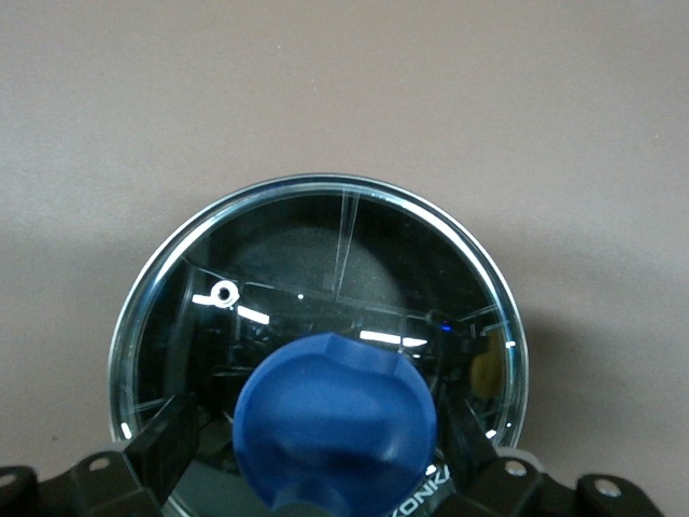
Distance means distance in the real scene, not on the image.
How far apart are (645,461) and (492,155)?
225 mm

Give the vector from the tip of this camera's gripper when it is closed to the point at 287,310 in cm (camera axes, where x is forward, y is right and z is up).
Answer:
(3.0, -1.7, 4.0)

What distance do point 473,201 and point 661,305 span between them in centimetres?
14.5

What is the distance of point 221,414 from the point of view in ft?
0.592

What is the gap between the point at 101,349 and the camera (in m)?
0.245

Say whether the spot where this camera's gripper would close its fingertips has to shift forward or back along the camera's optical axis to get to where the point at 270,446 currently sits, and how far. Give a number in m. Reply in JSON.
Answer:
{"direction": "back", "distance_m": 0.038}

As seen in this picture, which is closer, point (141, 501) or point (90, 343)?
point (141, 501)

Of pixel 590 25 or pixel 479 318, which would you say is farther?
pixel 590 25

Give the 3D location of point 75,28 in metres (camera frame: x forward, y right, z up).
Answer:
(0.242, -0.159, 0.137)

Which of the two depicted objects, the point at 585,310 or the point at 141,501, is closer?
the point at 141,501

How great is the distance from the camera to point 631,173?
271 mm

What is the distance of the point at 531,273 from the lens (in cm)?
26.6

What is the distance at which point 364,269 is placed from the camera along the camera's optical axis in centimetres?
20.2

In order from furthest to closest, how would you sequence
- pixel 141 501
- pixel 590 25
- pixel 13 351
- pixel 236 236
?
pixel 590 25
pixel 13 351
pixel 236 236
pixel 141 501

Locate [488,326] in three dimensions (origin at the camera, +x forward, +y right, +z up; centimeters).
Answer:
(18.4, 6.2, -2.8)

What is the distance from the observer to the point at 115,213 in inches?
9.66

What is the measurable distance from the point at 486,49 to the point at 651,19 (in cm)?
11.4

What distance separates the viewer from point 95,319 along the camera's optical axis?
0.245 m

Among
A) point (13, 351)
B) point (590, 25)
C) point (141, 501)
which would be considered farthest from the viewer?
point (590, 25)

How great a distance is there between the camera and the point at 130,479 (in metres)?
0.097

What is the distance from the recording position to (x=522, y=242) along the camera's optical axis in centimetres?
26.5

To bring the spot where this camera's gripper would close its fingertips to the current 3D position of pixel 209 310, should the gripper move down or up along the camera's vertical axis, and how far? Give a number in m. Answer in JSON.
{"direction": "up", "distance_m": 0.042}

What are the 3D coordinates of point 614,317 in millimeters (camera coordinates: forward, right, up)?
(271, 174, -35)

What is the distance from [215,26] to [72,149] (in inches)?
4.40

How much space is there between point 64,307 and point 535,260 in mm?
289

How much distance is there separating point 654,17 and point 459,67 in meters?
0.135

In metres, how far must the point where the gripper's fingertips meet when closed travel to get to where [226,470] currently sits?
0.051
